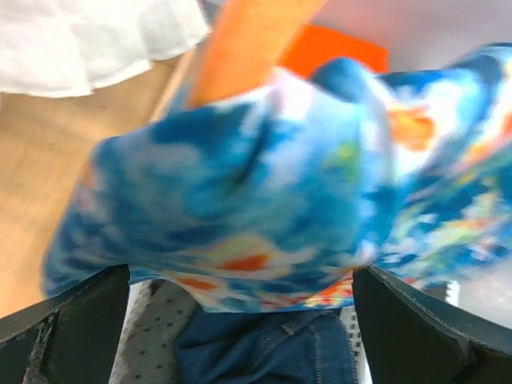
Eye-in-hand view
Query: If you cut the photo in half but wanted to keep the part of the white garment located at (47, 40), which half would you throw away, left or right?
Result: right
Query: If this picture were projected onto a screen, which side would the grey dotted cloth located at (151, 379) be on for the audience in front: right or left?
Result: left
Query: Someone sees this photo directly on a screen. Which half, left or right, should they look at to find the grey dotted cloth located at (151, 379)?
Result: left
